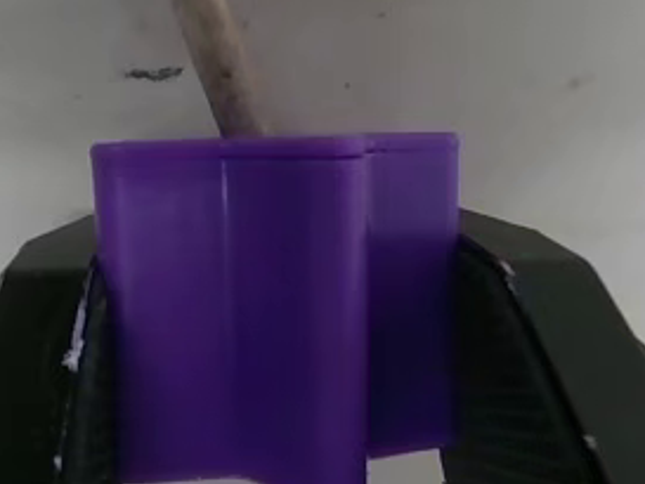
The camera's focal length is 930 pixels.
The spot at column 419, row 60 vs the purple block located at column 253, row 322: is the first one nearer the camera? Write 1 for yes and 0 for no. 0
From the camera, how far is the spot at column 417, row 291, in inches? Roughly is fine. 3 inches
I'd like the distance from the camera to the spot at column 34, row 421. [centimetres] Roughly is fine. 6 centimetres
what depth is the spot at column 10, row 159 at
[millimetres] 96 millimetres
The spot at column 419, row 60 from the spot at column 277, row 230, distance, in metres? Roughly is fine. 0.03 metres
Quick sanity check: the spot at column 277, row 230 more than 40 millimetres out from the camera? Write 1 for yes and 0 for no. 1
